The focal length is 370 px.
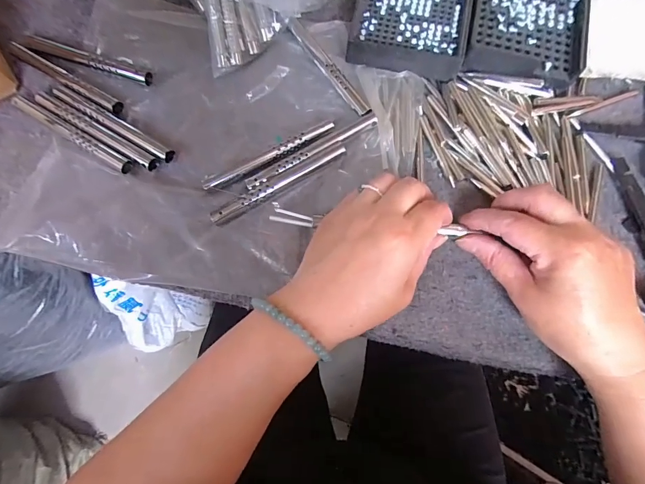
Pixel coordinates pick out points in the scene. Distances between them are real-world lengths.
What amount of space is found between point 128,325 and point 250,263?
2.053ft

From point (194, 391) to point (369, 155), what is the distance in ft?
0.66

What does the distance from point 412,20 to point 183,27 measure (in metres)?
0.19

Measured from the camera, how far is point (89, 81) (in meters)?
0.30

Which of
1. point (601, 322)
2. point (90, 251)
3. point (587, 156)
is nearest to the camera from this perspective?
point (601, 322)

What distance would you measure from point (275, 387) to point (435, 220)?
13.9 cm

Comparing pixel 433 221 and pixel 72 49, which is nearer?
pixel 433 221

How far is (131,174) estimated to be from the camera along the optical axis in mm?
280

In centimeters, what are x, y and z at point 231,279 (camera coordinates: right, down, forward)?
(-6.6, 2.7, 26.7)

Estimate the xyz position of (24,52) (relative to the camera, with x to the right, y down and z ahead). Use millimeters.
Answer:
(-245, -156, 303)

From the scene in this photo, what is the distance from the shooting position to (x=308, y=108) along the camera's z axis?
0.986ft

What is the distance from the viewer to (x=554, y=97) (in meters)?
0.30

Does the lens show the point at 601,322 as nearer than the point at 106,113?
Yes

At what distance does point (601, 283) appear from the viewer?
207 millimetres

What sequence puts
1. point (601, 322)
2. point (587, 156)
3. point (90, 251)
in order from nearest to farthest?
point (601, 322) < point (90, 251) < point (587, 156)

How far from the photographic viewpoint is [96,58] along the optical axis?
30.4 centimetres

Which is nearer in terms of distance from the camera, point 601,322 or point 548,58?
point 601,322

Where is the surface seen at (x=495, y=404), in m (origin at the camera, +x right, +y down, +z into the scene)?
(0.371, 0.348, 0.790)

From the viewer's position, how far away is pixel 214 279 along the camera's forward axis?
267mm

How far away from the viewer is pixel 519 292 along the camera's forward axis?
0.771ft

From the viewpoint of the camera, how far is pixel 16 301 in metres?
0.56

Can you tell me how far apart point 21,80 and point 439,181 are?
35.0 cm

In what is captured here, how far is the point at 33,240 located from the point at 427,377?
46.5cm
